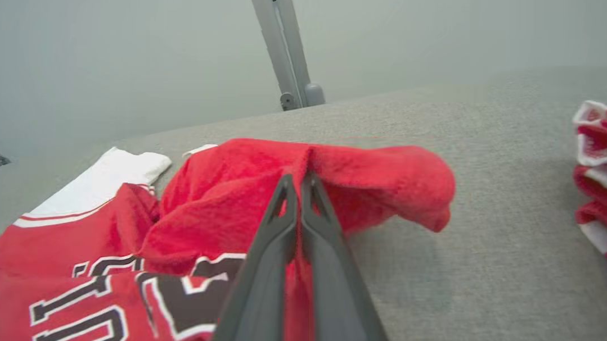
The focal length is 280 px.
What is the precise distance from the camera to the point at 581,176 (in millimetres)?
155

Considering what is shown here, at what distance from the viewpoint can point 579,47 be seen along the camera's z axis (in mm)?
549

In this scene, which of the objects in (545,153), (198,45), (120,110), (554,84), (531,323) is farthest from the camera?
(120,110)

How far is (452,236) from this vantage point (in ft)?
0.579

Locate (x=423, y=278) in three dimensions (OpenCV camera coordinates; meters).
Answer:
(0.068, 0.061, 0.161)

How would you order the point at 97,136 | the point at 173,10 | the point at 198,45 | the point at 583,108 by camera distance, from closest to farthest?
the point at 583,108, the point at 173,10, the point at 198,45, the point at 97,136

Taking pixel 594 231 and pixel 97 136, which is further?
pixel 97 136

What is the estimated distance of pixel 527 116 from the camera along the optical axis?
0.799 ft

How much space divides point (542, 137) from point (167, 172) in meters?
0.340

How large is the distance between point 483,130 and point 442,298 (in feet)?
0.514

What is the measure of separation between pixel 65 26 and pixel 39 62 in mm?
145

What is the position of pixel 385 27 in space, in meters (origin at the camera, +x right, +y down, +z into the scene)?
(0.164, -0.287, 0.548)

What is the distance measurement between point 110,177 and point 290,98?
45.6 cm

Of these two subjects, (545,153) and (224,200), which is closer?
(224,200)

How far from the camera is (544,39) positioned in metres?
0.545

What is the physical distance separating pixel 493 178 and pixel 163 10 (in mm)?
619

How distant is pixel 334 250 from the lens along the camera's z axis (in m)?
0.069

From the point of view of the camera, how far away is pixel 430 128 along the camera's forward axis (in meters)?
0.257

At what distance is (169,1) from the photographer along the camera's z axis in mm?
513

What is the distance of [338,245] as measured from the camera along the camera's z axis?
0.235 ft

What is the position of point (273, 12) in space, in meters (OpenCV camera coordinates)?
(-0.060, -0.315, 0.533)

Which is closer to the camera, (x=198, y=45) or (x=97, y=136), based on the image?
(x=198, y=45)

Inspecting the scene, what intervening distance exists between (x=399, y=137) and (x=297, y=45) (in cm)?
41.8
